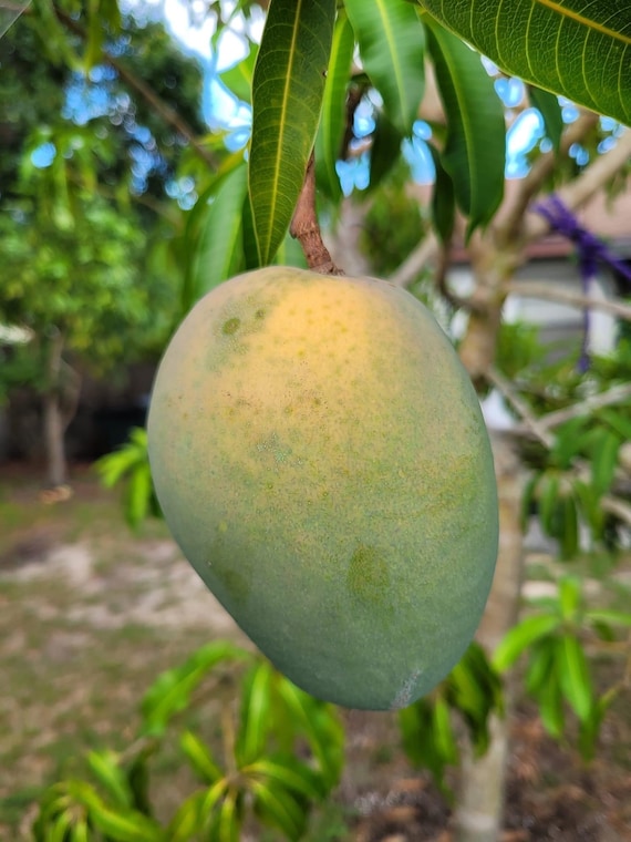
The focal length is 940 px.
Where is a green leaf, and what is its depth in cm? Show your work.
Pixel: (468, 126)
Endpoints: (446, 31), (486, 222)
Size in pixels = √((486 − 446)² + (222 − 31)²) = 195 px
Real size ≈ 6.9 cm
Distance from the camera = focal length × real size / size in pixels = 940 × 6.9 / 195 = 33.3 cm
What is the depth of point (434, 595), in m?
0.266
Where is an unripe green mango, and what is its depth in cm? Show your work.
Pixel: (328, 480)
Endpoints: (251, 274), (411, 699)
Size in pixels = √((411 − 251)² + (699 − 274)²) = 454 px
Real size ≈ 12.9 cm
Distance from the camera = focal length × real size / size in pixels = 940 × 12.9 / 454 = 26.7 cm
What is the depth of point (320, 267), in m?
0.285
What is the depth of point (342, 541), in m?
0.261
